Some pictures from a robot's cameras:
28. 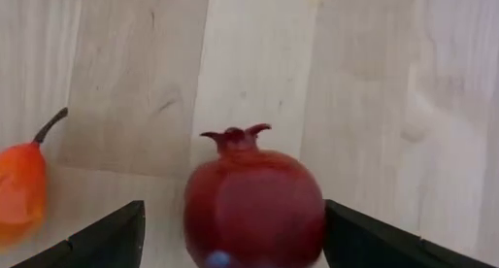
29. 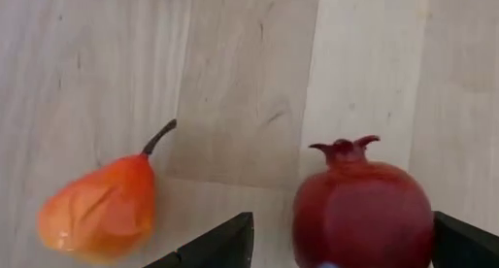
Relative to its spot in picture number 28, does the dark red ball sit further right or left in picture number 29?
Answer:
right
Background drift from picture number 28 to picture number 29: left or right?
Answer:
right
